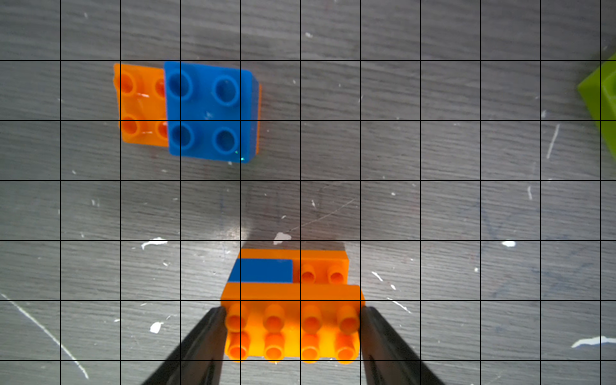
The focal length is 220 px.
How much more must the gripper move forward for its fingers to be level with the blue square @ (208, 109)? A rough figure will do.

Something like 2 centimeters.

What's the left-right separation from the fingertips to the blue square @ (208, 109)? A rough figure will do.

My estimate is 4 centimeters left.

